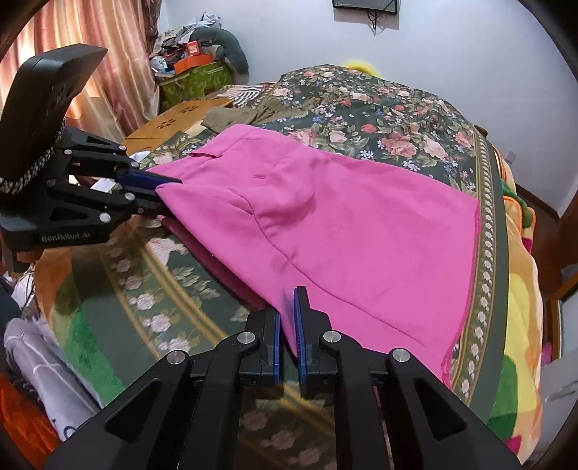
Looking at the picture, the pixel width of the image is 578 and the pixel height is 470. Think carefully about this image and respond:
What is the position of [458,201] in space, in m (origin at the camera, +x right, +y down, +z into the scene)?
(0.214, -0.046, 0.206)

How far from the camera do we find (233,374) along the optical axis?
0.198 ft

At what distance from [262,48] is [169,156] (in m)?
1.470

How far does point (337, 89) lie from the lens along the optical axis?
54.5 centimetres

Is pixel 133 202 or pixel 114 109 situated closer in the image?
pixel 133 202

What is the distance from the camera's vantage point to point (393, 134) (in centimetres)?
31.7

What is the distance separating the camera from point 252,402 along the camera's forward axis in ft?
0.282

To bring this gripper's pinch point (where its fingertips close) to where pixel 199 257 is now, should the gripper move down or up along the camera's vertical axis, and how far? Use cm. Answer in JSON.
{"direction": "up", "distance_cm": 2.5}

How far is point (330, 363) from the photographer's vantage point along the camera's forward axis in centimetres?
6.8

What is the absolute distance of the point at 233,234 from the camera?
0.145 metres

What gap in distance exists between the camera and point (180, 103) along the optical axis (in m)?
0.845

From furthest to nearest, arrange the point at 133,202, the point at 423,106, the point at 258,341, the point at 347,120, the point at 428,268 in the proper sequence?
the point at 423,106 → the point at 347,120 → the point at 428,268 → the point at 133,202 → the point at 258,341

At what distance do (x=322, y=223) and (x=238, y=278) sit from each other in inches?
3.40

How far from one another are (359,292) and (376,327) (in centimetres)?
2.8

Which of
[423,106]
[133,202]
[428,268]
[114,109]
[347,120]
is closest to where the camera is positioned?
[133,202]

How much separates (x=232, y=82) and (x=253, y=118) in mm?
1388

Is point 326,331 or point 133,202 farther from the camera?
point 133,202

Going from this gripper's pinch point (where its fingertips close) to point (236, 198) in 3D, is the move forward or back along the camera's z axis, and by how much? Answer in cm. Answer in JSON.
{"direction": "forward", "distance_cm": 2.6}

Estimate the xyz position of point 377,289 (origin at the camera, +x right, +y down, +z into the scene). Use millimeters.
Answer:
(68, 36, 147)

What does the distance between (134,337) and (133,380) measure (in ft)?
0.081

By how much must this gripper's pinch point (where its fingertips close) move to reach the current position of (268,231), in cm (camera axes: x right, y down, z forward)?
(-1.1, -4.2, 3.0)

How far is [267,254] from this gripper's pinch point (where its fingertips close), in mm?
34

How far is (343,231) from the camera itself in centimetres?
18.4

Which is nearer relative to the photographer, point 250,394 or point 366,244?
point 250,394

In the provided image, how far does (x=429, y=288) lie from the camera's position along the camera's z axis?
0.144 meters

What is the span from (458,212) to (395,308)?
157 mm

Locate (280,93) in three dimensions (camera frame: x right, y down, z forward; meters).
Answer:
(-0.007, -0.473, 0.612)
